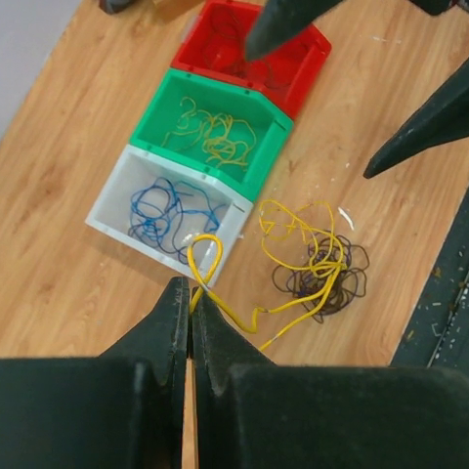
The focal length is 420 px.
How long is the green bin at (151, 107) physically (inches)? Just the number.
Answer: 7.2
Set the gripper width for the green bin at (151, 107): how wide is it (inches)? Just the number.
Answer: 4.8
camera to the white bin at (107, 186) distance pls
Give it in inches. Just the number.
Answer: 22.0
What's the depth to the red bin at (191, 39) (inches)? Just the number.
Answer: 22.8
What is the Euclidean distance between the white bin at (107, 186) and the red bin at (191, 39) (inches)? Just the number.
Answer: 9.2
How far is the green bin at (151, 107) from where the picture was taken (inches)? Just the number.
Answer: 22.4
